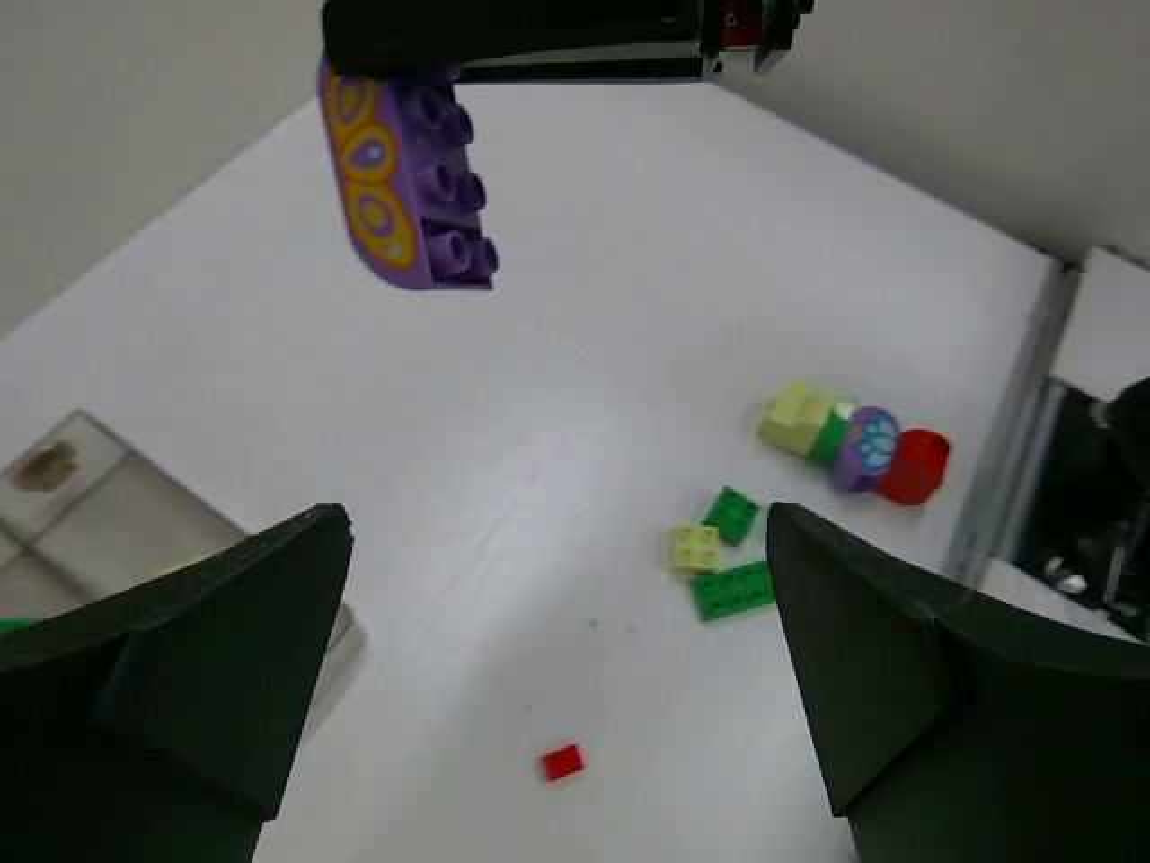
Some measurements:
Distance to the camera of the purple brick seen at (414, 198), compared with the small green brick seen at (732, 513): closer.
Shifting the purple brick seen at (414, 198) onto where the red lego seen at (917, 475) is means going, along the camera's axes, 11.3 inches right, 3.1 inches down and 14.6 inches forward.
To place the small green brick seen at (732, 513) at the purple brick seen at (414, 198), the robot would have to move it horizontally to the left in the image.
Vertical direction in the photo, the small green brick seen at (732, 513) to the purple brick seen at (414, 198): up.
